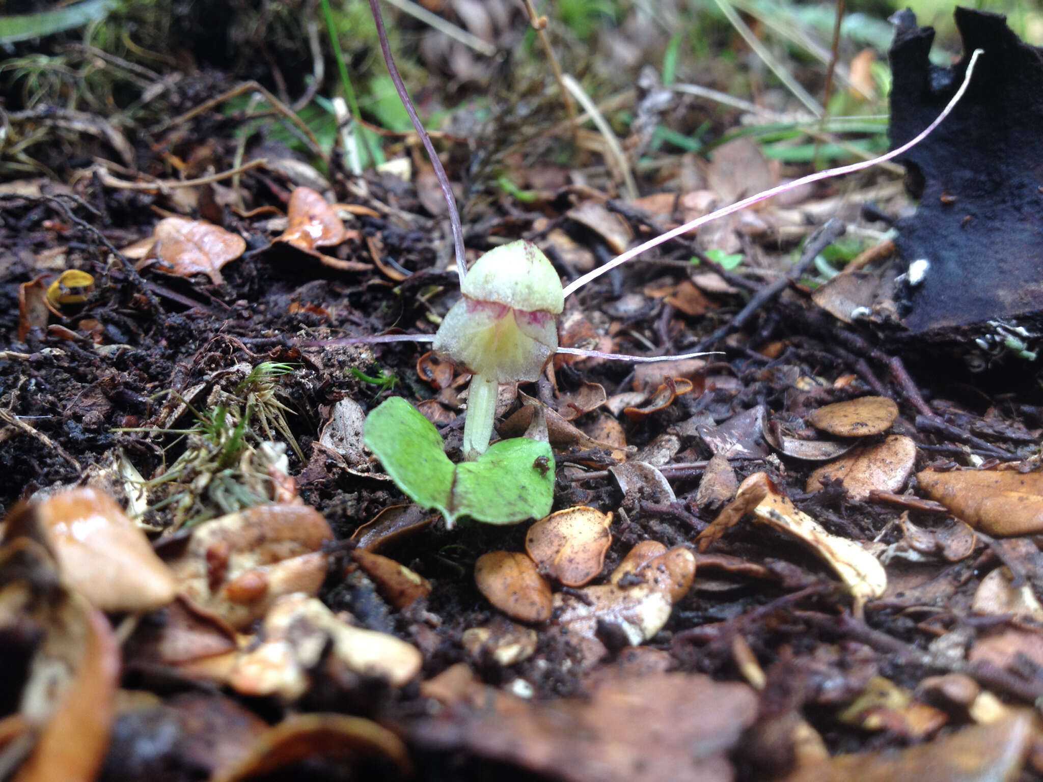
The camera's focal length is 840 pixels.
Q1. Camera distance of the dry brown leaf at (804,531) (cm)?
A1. Approximately 8.4 centimeters.

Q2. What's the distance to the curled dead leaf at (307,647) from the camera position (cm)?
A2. It's roughly 6.6 centimeters from the lens.

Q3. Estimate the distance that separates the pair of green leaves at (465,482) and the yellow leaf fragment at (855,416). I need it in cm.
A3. Roughly 4.9 centimeters.

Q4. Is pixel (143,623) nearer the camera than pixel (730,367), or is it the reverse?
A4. It's pixel (143,623).

